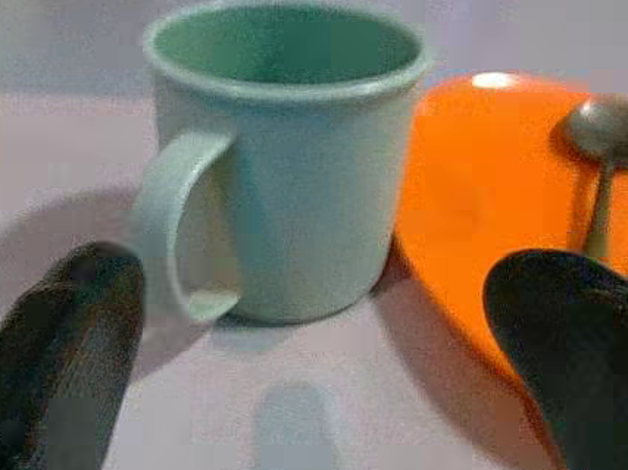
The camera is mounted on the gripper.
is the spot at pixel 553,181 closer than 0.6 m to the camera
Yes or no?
Yes

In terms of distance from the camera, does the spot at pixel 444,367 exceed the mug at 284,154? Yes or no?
Yes

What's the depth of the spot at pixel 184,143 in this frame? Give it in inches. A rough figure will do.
6 in

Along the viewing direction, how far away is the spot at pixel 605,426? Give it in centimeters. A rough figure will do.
8 cm

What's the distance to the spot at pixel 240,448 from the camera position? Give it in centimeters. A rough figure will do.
16 cm

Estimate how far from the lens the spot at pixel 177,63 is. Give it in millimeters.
181 mm

